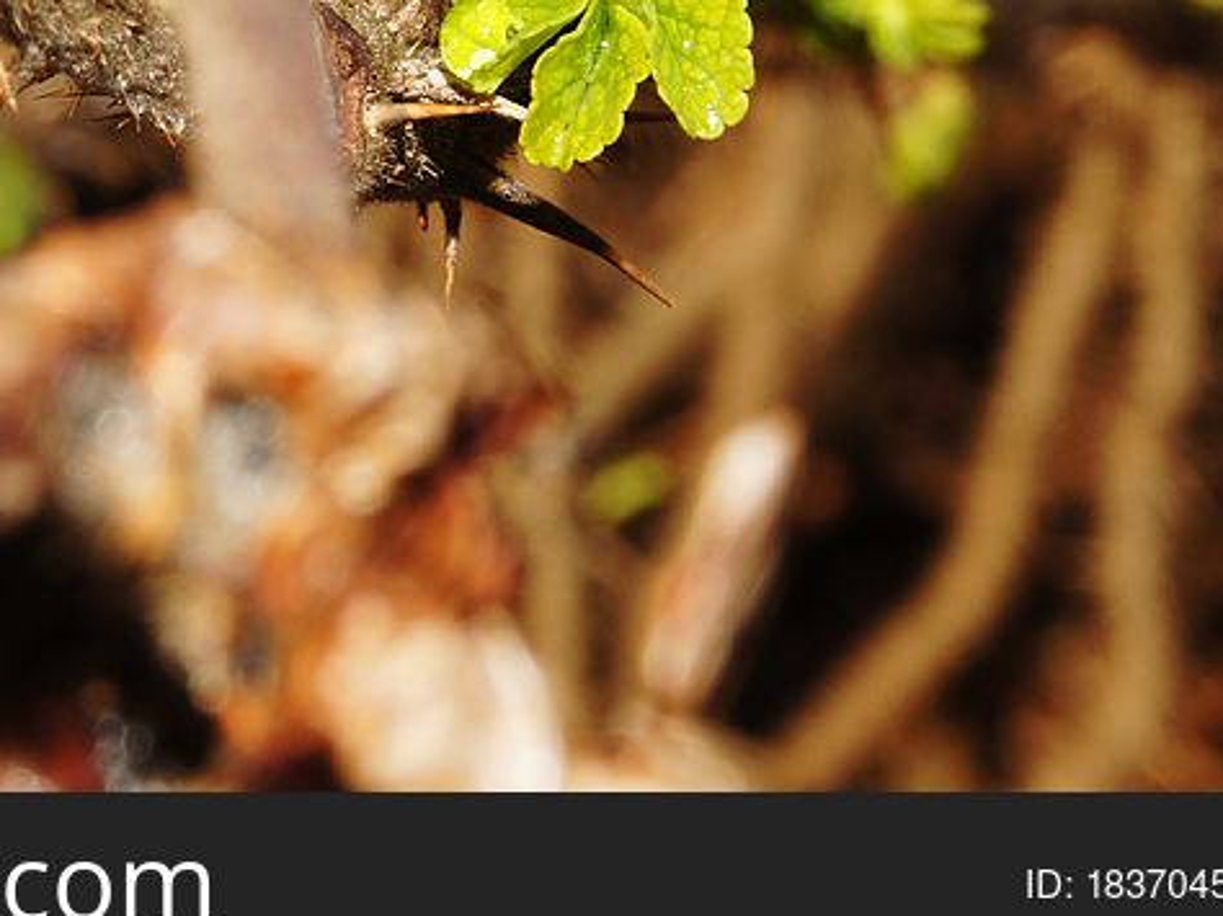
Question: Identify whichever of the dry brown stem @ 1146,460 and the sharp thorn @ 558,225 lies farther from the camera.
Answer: dry brown stem

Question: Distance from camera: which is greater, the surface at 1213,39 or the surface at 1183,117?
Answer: surface at 1183,117

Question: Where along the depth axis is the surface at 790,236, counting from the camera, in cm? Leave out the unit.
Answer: 23.2

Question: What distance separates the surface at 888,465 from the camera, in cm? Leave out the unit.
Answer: 25.2

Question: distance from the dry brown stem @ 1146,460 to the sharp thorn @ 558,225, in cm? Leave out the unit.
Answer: 13.3

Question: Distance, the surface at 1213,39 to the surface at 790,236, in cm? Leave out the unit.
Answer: 5.3

